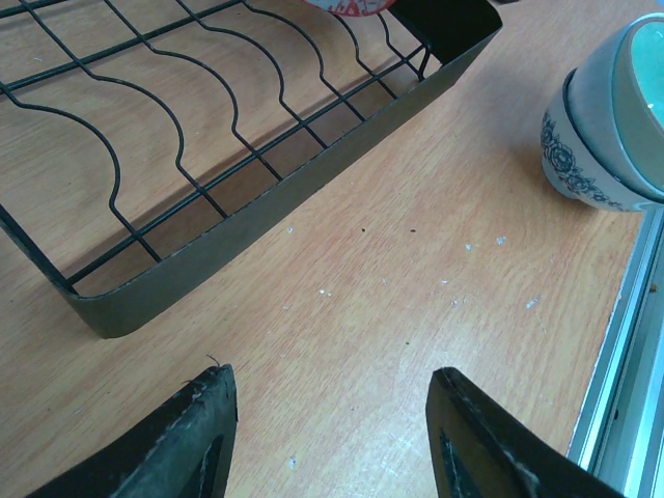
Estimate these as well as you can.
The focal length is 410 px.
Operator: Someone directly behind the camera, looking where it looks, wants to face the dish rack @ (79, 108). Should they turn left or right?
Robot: left
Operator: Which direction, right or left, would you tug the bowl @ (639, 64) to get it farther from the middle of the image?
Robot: right
